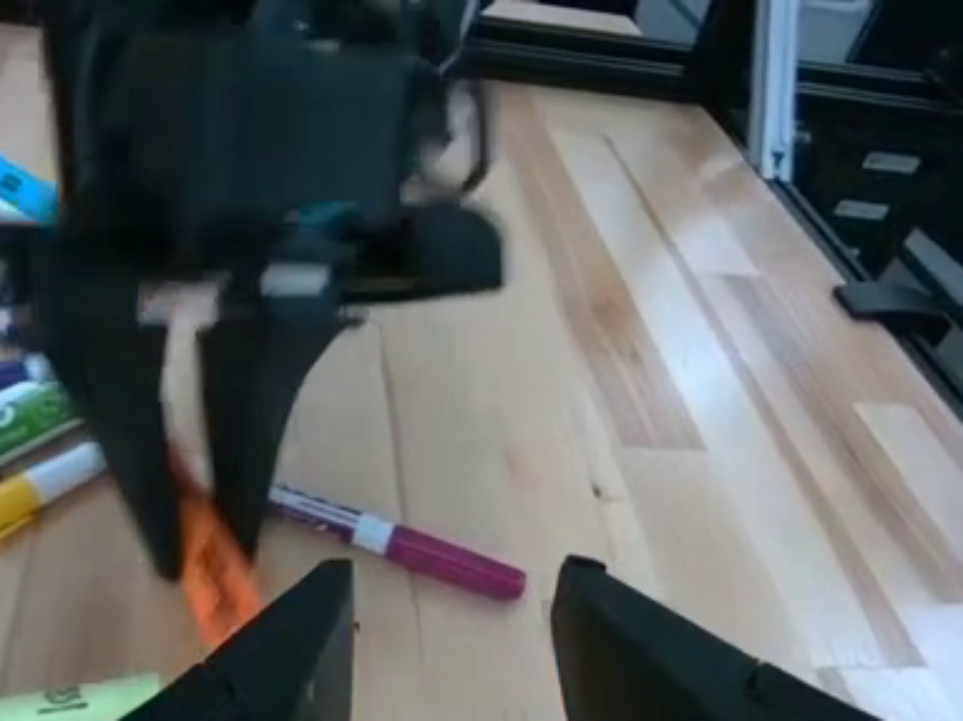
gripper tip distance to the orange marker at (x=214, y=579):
4.9 in.
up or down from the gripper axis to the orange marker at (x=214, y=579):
Down.
